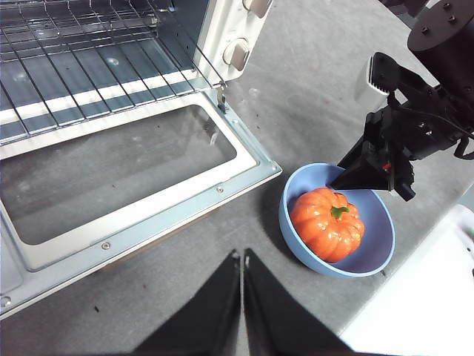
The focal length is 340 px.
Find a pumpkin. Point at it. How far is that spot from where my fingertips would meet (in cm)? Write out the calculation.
Where the fingertips would meet: pixel (245, 259), depth ≈ 12.3 cm
Pumpkin: pixel (326, 223), depth ≈ 35.4 cm
Ahead = object depth − fingertip depth = 35.4 − 12.3 = 23.1 cm
Right of the fingertips ≈ 8.7 cm
Down from the fingertips ≈ 1.8 cm
Distance = √(ahead² + right² + down²) = √(23.1² + 8.7² + 1.8²) = 24.7 cm
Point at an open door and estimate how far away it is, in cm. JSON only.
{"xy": [149, 164], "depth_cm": 38.6}
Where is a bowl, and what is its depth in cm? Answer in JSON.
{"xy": [378, 245], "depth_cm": 38.5}
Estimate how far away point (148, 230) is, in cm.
29.9
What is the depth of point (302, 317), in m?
0.075
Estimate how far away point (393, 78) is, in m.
0.305
